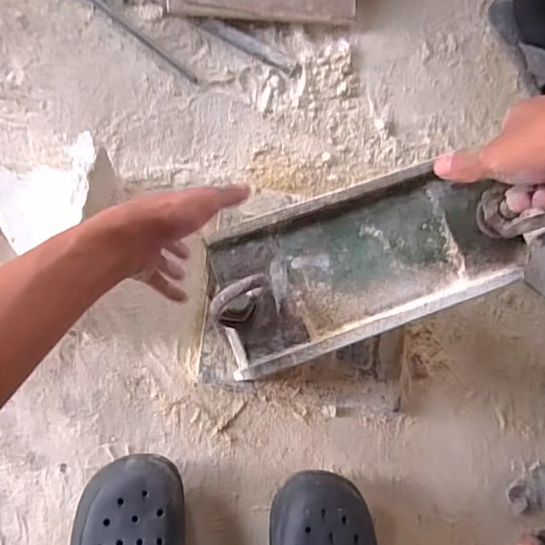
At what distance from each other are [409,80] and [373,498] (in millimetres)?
556

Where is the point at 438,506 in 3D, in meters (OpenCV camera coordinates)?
(0.202, 0.292, 0.608)

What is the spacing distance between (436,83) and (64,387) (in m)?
0.634

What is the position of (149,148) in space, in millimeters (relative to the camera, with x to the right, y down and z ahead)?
(-159, -153, 644)

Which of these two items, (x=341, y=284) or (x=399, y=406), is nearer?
(x=341, y=284)

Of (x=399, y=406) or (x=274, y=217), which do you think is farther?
(x=399, y=406)

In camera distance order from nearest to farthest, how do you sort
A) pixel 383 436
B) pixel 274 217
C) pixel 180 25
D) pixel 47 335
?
pixel 47 335 → pixel 274 217 → pixel 383 436 → pixel 180 25

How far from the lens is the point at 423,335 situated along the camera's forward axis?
25.48 inches

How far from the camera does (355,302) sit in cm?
40.0

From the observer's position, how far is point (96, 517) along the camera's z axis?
0.471 m

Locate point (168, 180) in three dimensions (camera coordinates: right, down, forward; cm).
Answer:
(-13.5, -11.3, 64.1)

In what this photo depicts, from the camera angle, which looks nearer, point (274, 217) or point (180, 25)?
point (274, 217)

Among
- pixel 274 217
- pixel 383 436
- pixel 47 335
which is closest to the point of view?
pixel 47 335

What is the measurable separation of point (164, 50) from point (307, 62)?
0.619 ft

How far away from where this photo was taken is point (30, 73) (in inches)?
25.04

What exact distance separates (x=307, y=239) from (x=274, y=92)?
1.162ft

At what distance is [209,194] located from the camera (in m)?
0.406

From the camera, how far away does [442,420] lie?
2.080 feet

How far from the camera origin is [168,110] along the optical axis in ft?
2.168

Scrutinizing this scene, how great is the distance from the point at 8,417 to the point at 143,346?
17.0 cm

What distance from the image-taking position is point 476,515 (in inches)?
24.31

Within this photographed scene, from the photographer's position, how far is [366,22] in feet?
2.422

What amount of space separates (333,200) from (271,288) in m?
0.085
